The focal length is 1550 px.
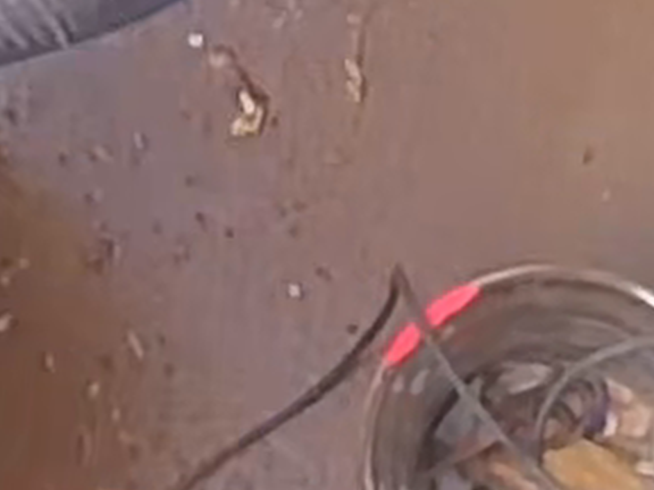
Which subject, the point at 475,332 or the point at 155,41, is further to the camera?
the point at 155,41

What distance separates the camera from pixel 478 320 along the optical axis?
4.470ft

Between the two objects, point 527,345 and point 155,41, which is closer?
point 527,345

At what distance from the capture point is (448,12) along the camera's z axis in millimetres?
1588

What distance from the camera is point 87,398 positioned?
157.3 cm

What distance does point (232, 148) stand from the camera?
159.7 centimetres

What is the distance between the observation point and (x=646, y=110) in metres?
1.580

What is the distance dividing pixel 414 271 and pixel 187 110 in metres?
0.284

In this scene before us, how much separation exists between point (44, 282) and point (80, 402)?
130 millimetres

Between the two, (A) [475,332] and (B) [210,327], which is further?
(B) [210,327]

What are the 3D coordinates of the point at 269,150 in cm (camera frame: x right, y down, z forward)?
(-5.9, -9.6, 159.6)

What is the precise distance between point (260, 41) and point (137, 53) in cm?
12.5

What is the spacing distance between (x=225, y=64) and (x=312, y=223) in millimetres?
187

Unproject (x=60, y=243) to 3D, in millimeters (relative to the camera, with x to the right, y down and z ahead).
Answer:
(-272, 0, 1599)

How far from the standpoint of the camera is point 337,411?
5.003 ft

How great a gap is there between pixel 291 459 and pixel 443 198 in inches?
12.10

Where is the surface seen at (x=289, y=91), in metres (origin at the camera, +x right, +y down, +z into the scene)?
(-0.038, -0.156, 1.604)

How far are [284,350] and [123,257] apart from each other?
0.193 metres

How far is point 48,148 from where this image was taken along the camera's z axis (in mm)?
1606

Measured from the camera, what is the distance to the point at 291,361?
5.071 feet

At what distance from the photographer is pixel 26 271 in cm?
159.9
